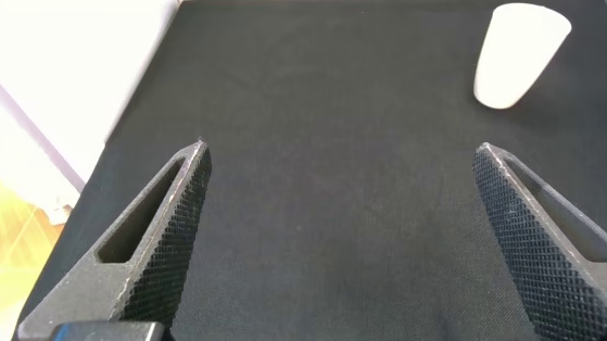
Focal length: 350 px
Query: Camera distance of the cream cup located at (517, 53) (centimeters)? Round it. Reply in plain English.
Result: Around 37 centimetres.
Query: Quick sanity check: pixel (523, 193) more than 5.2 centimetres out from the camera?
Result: yes
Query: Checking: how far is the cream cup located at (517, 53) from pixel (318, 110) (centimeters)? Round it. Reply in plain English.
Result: ~23 centimetres
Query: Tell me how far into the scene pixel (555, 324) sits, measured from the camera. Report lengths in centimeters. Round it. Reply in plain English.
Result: Pixel (555, 324) sits about 8 centimetres away.
